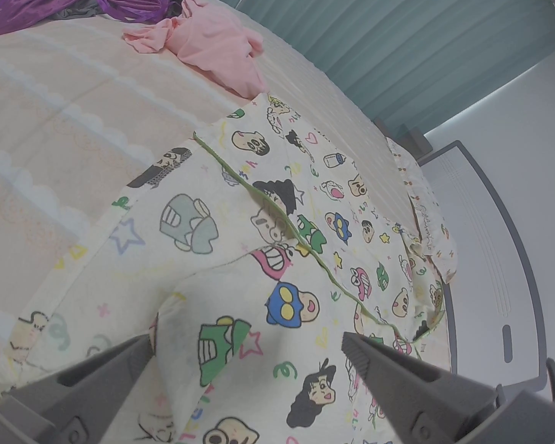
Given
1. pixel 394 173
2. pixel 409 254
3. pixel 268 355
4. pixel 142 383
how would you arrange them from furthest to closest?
pixel 394 173 > pixel 409 254 > pixel 268 355 > pixel 142 383

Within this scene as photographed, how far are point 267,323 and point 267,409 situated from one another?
2.61 inches

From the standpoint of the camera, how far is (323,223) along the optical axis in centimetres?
25.3

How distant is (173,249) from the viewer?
4.68 inches

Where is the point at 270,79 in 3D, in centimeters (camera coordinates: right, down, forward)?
(-0.7, -31.4, 38.5)

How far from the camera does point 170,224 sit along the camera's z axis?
12.5 cm

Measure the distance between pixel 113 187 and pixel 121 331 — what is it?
0.314ft

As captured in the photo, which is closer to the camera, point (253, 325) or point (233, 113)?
point (253, 325)

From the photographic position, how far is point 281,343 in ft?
0.45

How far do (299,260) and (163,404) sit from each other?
0.511 feet

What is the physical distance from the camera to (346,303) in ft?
0.69

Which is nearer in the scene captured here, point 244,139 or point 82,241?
point 82,241

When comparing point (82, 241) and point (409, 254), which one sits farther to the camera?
point (409, 254)

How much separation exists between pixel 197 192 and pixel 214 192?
0.61 inches

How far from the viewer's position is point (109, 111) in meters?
0.13

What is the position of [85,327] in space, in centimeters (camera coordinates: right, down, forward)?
(-10.1, 5.6, 6.6)

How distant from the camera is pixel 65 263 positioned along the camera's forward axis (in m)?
0.07

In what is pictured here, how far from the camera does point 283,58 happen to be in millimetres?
578

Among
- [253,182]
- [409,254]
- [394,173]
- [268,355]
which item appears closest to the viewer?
[268,355]

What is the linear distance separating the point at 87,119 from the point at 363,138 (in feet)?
2.58

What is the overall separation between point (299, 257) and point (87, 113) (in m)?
0.24

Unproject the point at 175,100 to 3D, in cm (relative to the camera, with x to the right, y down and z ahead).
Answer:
(-10.8, -13.8, 18.2)

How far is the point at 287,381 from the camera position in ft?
0.41
